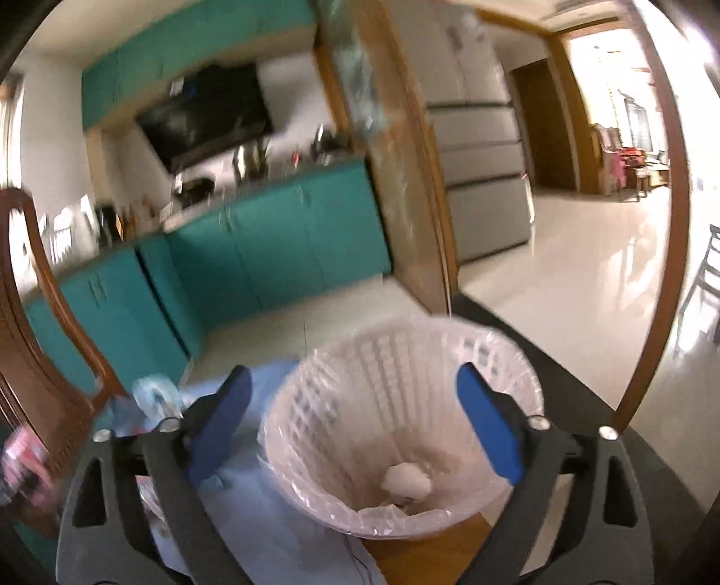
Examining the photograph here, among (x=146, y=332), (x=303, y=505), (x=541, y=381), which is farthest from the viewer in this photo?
(x=146, y=332)

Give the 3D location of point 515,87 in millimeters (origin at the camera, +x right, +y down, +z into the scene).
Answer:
(2420, -3092, 2807)

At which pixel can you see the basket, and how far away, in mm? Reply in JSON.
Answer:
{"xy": [508, 360], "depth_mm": 256}

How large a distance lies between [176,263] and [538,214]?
302.0cm

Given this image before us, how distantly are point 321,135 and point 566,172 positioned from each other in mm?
3389

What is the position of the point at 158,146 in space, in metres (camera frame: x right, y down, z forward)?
(-1.391, -1.025, 1.370)

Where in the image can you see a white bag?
[407,480]

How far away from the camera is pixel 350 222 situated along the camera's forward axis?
1.576 meters

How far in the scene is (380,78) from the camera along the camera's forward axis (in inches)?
32.90

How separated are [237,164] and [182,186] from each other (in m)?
0.381

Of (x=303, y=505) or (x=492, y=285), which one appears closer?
(x=303, y=505)

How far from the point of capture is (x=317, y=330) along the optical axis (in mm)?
1411

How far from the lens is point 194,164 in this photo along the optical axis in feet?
5.215

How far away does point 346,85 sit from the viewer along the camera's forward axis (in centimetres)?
128.0

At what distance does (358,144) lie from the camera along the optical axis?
5.000ft

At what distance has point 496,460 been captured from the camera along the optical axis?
7.3 cm

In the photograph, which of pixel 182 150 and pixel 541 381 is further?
pixel 182 150

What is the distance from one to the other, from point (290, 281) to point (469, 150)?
4.336 feet

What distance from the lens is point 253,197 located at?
141.1cm
